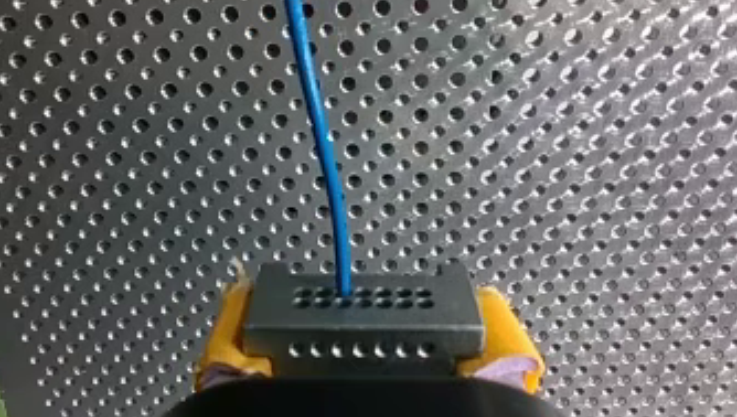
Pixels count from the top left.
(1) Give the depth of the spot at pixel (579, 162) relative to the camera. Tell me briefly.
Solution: From the viewpoint of this photo, the spot at pixel (579, 162) is 39.1 cm away.
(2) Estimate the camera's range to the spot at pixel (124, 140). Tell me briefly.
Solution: The spot at pixel (124, 140) sits 38.4 cm from the camera.
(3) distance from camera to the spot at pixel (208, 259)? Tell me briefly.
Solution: From the viewpoint of this photo, the spot at pixel (208, 259) is 42.3 cm away.
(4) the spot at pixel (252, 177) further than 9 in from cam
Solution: yep
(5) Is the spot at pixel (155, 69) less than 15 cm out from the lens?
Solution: nope
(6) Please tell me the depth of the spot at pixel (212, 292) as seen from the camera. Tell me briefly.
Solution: The spot at pixel (212, 292) sits 43.5 cm from the camera.
